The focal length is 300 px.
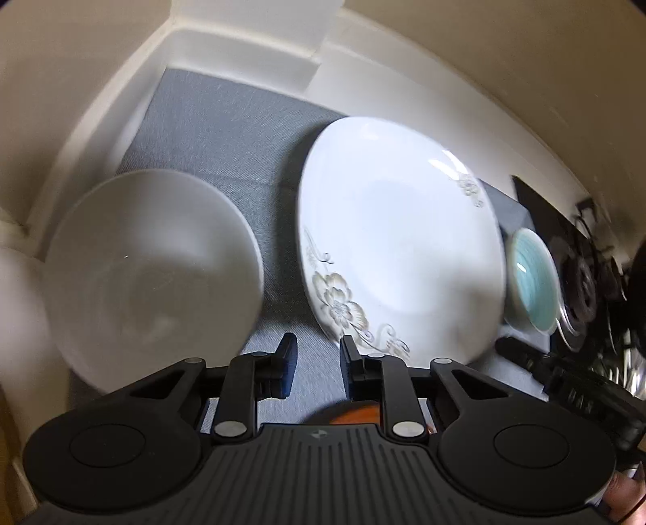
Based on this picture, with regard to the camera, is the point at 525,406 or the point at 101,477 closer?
the point at 101,477

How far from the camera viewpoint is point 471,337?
0.27m

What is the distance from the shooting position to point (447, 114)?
40.9 centimetres

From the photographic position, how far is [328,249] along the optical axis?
235mm

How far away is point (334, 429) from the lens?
6.2cm

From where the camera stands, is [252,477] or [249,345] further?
[249,345]

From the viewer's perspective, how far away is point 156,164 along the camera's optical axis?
206 mm

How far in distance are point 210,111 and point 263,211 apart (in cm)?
11.2

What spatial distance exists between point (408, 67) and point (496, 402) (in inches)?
18.36

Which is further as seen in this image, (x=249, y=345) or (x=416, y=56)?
(x=416, y=56)

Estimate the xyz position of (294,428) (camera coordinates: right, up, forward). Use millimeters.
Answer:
(-6, -35, 62)

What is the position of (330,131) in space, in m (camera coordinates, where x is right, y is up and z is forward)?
(0.008, 0.125, 0.249)

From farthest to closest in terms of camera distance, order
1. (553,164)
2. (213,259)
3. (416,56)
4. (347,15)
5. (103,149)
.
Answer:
(553,164) → (416,56) → (347,15) → (213,259) → (103,149)

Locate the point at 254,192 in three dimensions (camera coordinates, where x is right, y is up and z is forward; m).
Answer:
(-0.055, 0.066, 0.237)

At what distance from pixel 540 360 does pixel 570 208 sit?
21.99 inches

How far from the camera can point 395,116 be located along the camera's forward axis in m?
0.35

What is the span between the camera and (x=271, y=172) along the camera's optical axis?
0.812 feet

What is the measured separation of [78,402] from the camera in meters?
0.14

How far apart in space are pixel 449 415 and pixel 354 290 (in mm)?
170

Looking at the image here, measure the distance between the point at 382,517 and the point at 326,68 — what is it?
1.369 feet

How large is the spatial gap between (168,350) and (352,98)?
13.16 inches

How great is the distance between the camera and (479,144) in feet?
1.38

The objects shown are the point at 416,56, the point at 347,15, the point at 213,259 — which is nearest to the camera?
the point at 213,259
